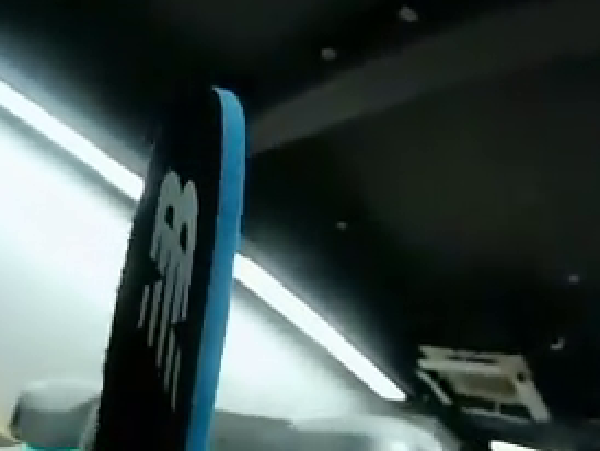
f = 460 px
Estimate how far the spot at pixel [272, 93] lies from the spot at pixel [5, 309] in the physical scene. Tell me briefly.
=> Somewhere around 7.0 ft.
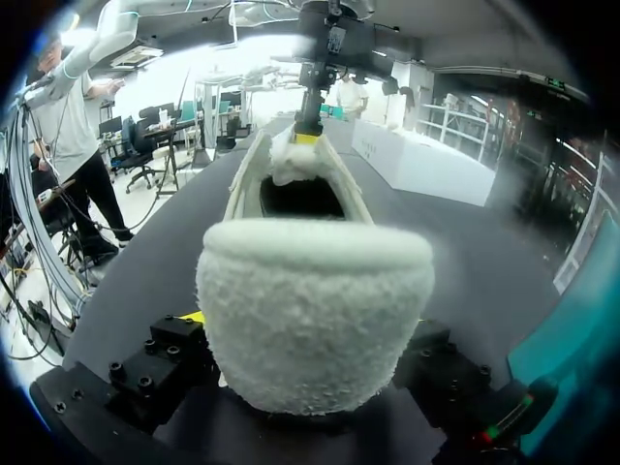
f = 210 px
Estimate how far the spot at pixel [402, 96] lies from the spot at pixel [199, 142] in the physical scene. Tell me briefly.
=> Somewhere around 13.9 ft.
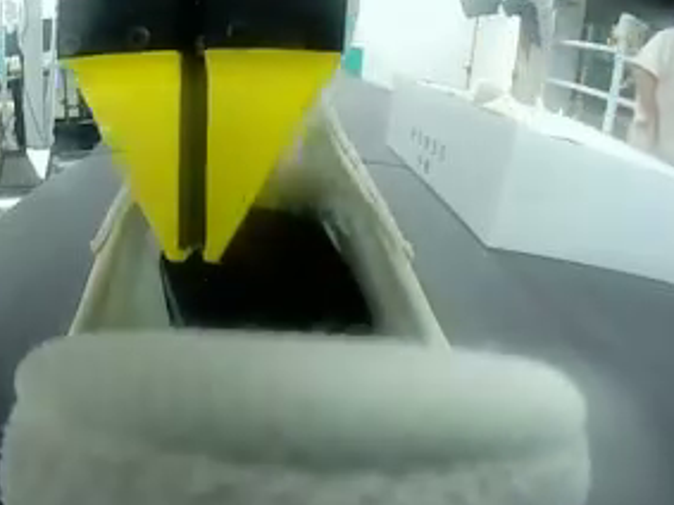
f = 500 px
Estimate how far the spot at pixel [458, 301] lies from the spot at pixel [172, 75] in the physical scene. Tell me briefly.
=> Somewhere around 0.8 ft.
